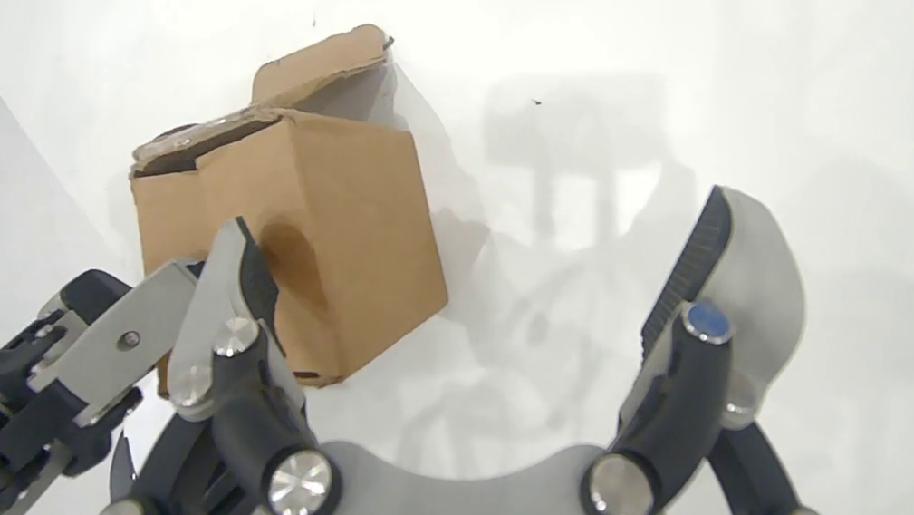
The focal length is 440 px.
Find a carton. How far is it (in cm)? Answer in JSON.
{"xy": [295, 207], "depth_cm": 12.9}
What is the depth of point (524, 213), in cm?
18.2
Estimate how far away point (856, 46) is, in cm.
14.6
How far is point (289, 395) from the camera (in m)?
0.08
